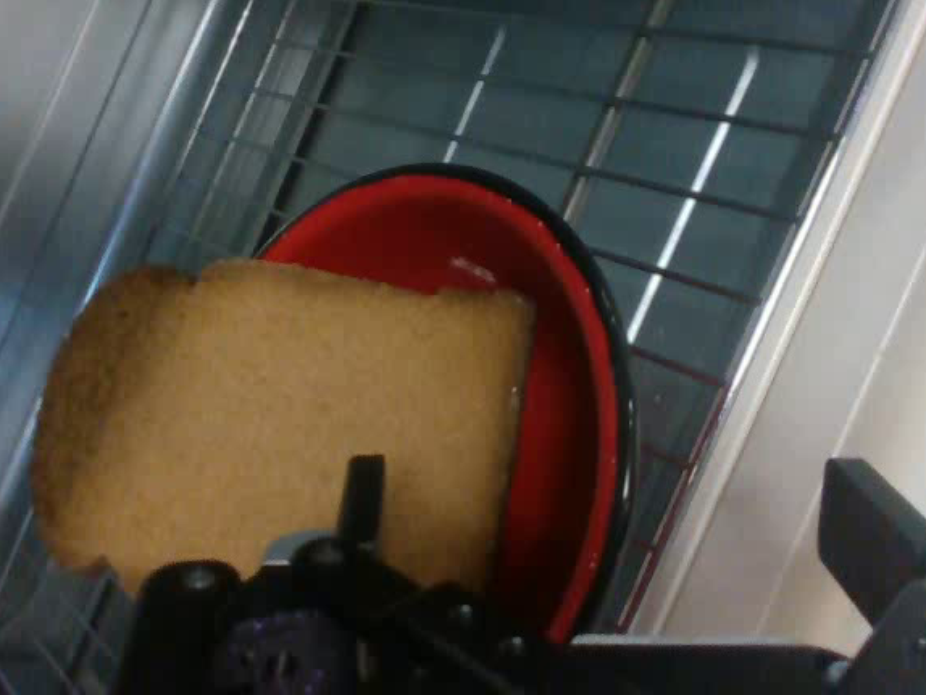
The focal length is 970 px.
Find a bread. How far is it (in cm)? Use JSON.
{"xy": [210, 408], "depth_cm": 26.4}
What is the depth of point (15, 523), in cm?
44.6
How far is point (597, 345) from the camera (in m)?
0.213
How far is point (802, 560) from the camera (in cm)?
24.5
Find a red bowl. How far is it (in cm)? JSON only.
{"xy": [425, 228], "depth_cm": 26.5}
